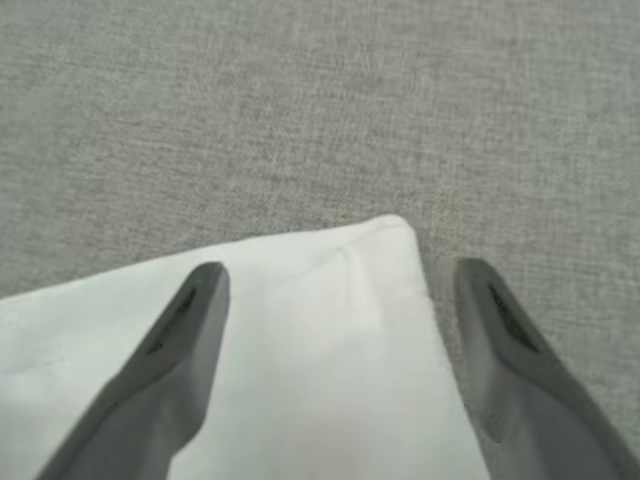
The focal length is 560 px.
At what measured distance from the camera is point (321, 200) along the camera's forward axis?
13.9 cm

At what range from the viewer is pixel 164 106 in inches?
5.72

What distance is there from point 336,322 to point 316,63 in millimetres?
71

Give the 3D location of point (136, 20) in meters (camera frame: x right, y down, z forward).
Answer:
(-0.051, -0.061, 0.154)

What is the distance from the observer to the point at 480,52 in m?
0.15

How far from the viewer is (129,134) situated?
0.14 metres

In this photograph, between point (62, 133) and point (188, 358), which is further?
point (62, 133)

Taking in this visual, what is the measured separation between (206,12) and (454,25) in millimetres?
70

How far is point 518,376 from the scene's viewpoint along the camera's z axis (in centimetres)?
7.8

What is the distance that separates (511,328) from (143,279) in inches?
3.27

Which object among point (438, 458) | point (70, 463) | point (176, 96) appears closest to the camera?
point (70, 463)

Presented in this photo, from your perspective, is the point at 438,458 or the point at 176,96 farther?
the point at 176,96

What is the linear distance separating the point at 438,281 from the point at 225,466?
2.49 inches

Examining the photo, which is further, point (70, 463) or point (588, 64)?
point (588, 64)

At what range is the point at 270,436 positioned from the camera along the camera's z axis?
12.4 cm

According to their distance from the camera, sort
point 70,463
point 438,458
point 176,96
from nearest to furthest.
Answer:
point 70,463 → point 438,458 → point 176,96

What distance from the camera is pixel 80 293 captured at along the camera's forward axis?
0.423 feet

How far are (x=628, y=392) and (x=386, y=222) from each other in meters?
0.07

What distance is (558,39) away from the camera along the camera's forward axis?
0.517ft

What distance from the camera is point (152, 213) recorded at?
136mm

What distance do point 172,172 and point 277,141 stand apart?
0.03 m

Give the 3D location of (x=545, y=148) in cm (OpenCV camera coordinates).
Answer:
(5.8, -2.4, 14.6)

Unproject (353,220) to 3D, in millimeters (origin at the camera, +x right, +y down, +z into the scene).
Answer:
(8, -5, 137)
